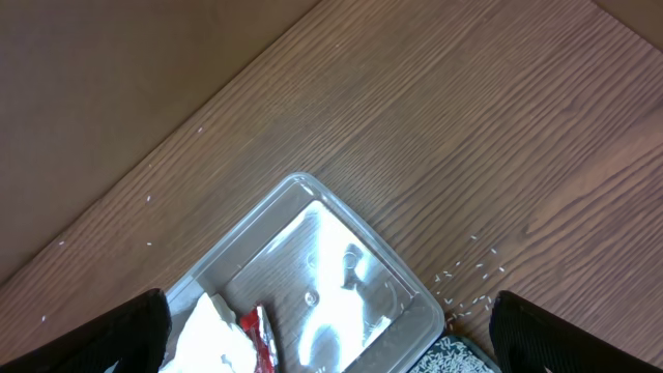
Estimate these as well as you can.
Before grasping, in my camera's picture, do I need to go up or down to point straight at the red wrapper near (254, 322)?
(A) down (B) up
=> A
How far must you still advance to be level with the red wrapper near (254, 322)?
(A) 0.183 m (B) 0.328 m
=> A
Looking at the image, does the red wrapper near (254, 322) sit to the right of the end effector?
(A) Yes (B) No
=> B
